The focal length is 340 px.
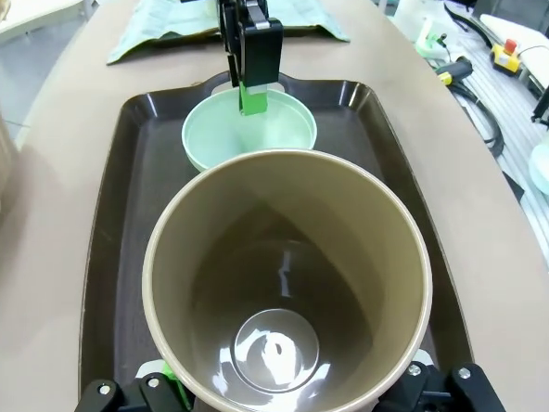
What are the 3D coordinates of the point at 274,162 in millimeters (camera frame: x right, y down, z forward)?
(0, -16, 125)

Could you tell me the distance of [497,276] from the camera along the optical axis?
10.53 inches

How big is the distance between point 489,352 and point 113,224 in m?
0.346

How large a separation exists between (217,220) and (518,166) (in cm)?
67.8

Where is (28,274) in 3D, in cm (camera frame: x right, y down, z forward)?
(-22.9, 6.1, 24.9)

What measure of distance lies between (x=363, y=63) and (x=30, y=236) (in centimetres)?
47.5

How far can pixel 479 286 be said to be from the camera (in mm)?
262

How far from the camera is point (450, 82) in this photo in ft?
2.126

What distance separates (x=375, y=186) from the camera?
0.370ft

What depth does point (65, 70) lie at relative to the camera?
0.437 m

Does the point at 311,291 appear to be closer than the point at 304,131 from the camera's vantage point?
Yes

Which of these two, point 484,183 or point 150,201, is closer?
point 150,201

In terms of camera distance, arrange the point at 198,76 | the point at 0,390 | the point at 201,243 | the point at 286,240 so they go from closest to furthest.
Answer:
the point at 201,243 → the point at 286,240 → the point at 0,390 → the point at 198,76

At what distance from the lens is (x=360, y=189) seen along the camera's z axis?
0.119 metres

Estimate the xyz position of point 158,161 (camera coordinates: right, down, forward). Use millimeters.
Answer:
(-118, -45, 325)

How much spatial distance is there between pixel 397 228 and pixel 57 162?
365 mm

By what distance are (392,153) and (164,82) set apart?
0.297 m

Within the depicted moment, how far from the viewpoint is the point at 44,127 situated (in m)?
0.358

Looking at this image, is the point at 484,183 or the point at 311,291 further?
the point at 484,183

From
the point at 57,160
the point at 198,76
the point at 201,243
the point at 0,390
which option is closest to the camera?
the point at 201,243

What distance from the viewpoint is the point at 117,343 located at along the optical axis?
0.727 ft

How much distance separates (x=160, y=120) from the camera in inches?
14.20

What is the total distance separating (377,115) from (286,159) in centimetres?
25.9
